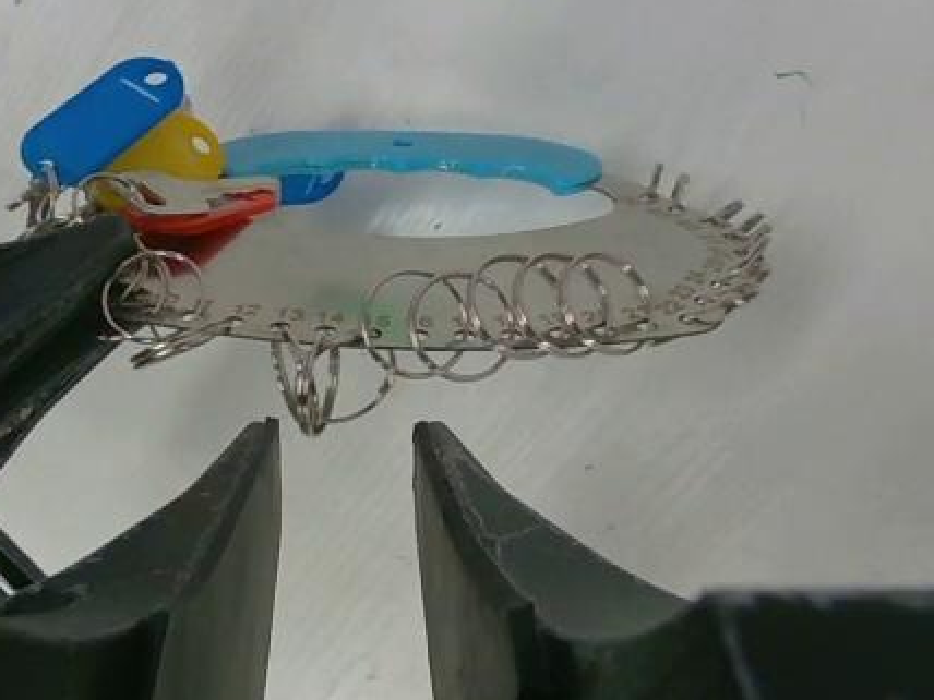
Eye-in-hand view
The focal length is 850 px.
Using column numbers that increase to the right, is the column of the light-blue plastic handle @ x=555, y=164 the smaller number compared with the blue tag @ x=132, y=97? no
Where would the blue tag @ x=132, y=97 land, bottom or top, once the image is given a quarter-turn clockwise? top
